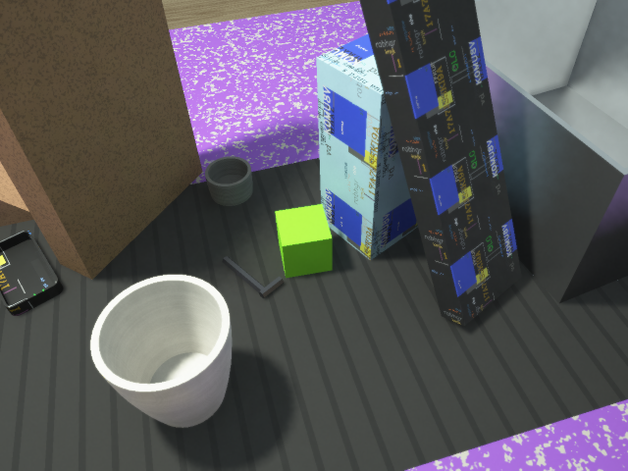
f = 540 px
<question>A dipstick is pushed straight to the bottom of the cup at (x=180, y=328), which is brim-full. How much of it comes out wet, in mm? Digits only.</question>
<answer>55</answer>
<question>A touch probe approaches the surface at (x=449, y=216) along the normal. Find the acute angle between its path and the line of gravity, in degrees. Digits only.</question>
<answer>65</answer>
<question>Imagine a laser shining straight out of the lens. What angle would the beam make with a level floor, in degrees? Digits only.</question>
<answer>47</answer>
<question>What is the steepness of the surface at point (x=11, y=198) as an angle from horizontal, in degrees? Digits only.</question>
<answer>49</answer>
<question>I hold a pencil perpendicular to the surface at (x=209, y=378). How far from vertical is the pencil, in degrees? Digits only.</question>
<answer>85</answer>
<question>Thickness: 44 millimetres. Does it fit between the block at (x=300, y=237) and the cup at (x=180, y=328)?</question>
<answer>Yes</answer>
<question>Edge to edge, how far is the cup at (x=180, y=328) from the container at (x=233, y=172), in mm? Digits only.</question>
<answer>120</answer>
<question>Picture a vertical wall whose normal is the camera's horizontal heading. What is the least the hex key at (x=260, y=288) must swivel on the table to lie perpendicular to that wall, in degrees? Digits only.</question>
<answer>43</answer>
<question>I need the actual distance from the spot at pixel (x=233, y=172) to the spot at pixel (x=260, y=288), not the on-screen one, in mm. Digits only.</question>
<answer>117</answer>
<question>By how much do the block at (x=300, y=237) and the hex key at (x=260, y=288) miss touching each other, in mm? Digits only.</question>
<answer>4</answer>
